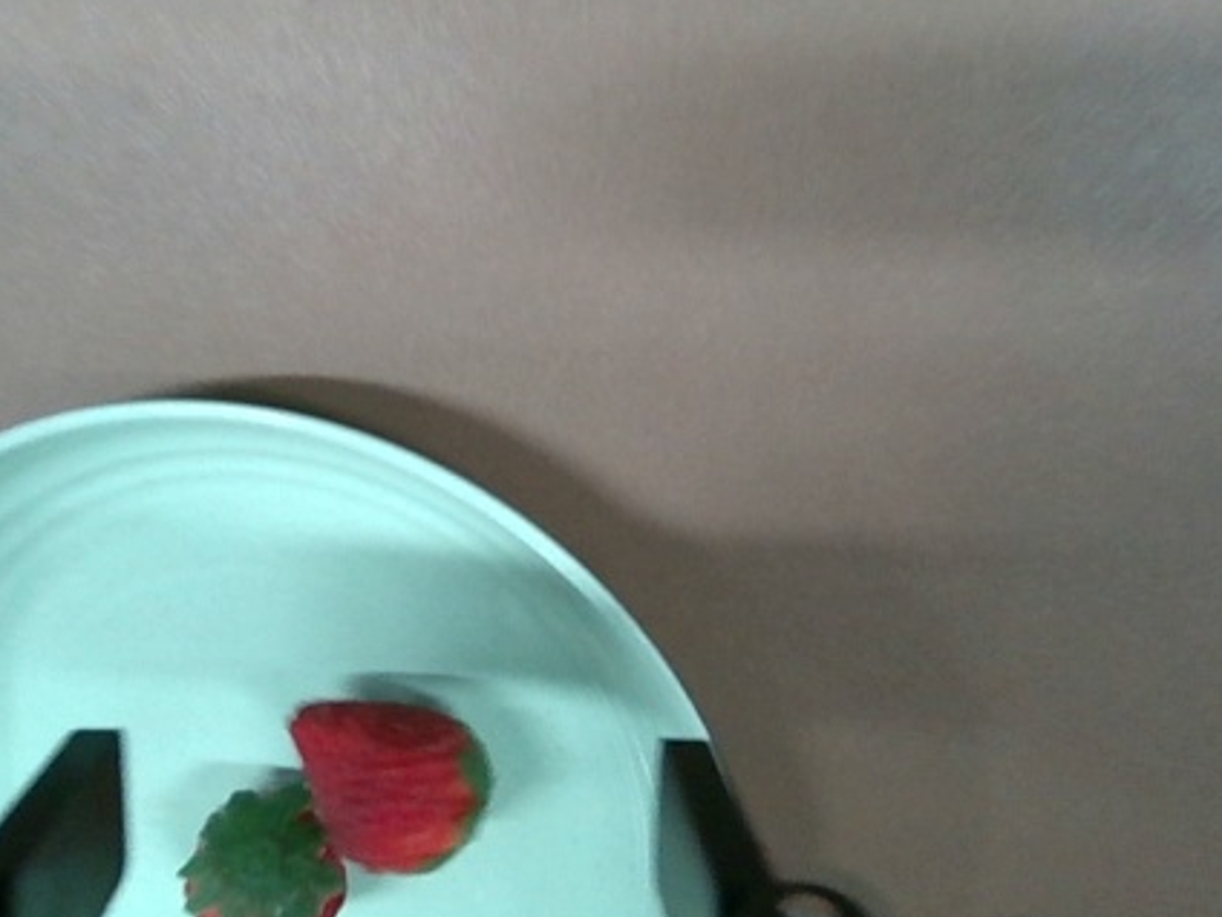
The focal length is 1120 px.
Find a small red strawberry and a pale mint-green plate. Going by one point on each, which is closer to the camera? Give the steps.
Small red strawberry: pixel (399, 774), depth: about 20.4 cm
Pale mint-green plate: pixel (174, 572), depth: about 22.5 cm
Compare the depths: 20.4 < 22.5
Closer: small red strawberry
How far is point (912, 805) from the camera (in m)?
0.213
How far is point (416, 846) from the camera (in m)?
0.205
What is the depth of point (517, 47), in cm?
19.5
